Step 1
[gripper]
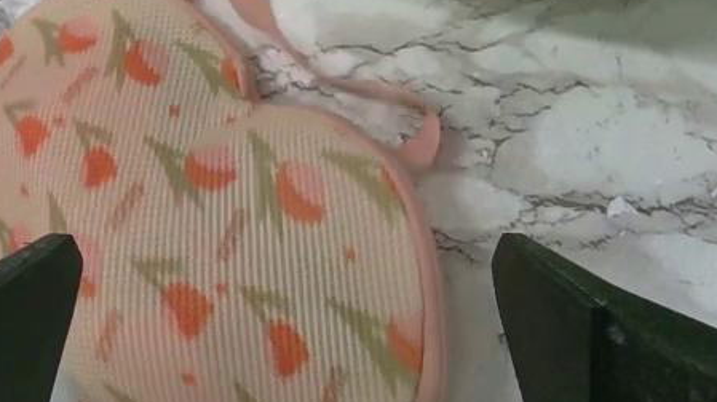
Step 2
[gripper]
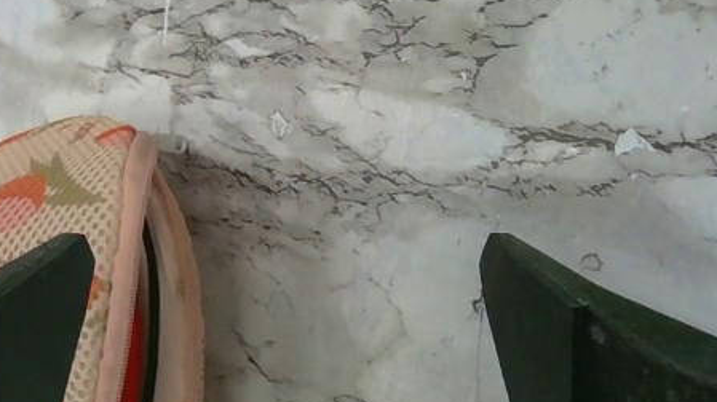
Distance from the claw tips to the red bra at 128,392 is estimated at 9.5 centimetres.
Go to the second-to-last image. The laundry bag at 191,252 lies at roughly 27.9 centimetres from the camera.
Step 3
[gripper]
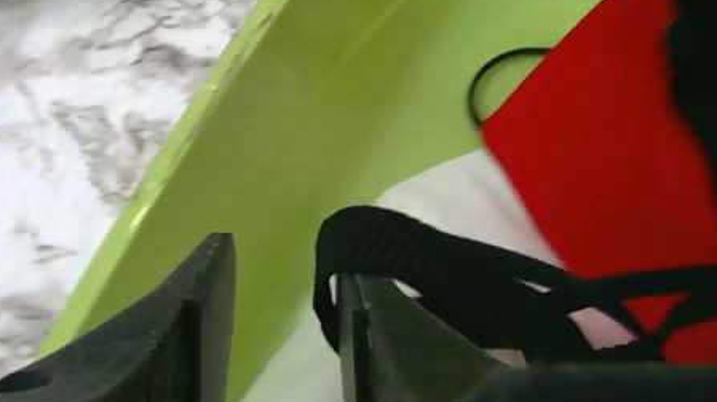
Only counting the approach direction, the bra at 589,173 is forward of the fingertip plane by 4.9 centimetres.
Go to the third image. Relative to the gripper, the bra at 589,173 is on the right.
